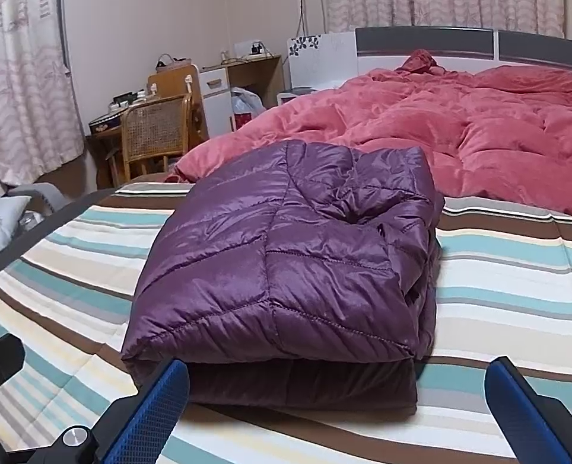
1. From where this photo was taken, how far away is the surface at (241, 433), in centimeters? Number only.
22.1
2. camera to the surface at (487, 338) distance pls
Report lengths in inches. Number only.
10.1
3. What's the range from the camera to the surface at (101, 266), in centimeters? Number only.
49.7
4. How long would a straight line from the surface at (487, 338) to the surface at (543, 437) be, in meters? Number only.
0.230
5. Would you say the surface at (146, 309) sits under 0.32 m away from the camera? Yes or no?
yes
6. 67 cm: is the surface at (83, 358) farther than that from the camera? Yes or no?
no
